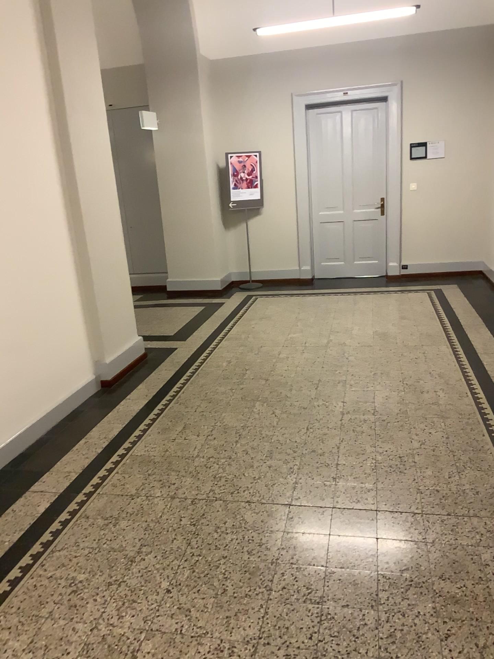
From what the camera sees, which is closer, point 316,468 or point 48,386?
point 316,468

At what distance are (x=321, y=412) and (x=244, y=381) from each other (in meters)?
0.80

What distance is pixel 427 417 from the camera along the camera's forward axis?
11.0 ft

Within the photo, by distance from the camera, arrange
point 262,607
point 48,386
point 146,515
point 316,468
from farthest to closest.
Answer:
point 48,386 → point 316,468 → point 146,515 → point 262,607

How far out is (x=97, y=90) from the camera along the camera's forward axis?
13.8ft

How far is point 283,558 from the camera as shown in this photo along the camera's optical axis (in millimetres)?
2246

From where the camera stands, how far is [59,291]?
382 cm

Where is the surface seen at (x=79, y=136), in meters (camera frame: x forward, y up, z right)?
(4.05, 1.37, -1.23)

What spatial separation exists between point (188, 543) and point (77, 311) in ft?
7.21

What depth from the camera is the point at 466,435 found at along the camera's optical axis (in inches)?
122

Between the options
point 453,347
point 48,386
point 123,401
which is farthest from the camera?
point 453,347

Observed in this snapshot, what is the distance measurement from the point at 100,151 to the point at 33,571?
10.2 feet

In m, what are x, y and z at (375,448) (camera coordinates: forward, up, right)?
(3.06, -0.70, 0.72)

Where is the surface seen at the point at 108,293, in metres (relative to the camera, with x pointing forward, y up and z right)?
(4.36, 0.23, -1.10)

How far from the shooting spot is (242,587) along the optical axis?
2.12 metres

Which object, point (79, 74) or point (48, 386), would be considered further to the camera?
point (79, 74)

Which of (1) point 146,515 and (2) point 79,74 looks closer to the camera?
(1) point 146,515

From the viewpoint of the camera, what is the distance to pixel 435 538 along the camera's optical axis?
2.29 m

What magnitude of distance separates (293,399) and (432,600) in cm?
190

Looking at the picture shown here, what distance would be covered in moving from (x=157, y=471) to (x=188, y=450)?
262mm

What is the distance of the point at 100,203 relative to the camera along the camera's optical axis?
425cm

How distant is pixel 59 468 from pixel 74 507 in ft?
1.45

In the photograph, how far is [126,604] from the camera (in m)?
2.07
